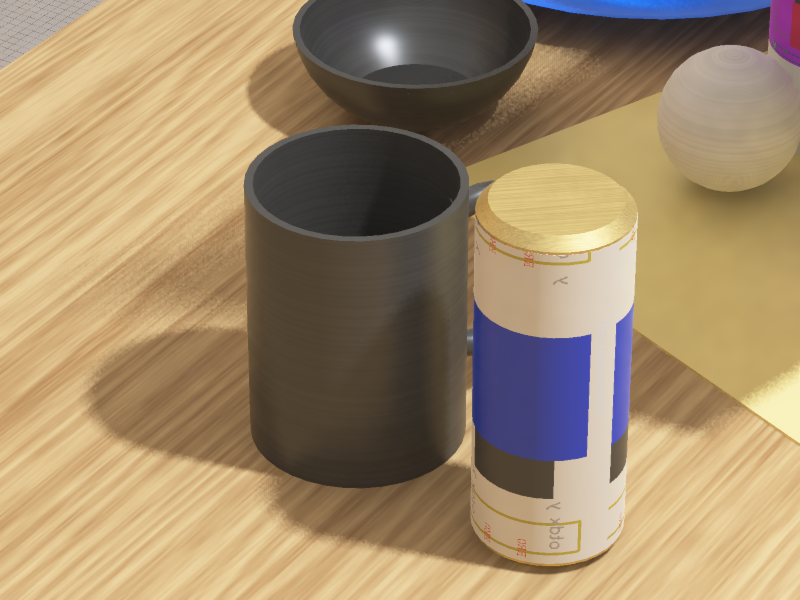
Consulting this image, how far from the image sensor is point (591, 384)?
3.758 feet

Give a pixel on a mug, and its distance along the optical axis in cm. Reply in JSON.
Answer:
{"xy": [358, 304], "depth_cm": 118.5}

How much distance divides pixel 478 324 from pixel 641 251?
0.218 m

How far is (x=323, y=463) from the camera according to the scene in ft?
4.014

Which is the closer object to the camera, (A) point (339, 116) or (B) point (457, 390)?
(B) point (457, 390)

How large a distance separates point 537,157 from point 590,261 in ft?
0.988

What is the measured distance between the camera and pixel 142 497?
1.222 metres

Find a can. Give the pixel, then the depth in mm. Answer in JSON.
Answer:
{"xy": [551, 363], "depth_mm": 1137}

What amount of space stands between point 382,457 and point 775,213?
9.42 inches

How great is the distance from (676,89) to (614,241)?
26.0cm

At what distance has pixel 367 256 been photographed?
117.5 cm

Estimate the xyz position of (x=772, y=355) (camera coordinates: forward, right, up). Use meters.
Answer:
(1.295, 0.139, -0.021)

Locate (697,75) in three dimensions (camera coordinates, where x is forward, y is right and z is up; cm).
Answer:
(136.5, 11.7, 8.8)

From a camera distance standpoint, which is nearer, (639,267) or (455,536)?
(455,536)

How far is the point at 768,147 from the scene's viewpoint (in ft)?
4.467

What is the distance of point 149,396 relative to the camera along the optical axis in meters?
1.275

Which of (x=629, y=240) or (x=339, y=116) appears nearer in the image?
(x=629, y=240)

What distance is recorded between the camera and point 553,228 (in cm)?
111.9

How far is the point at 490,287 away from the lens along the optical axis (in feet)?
3.722
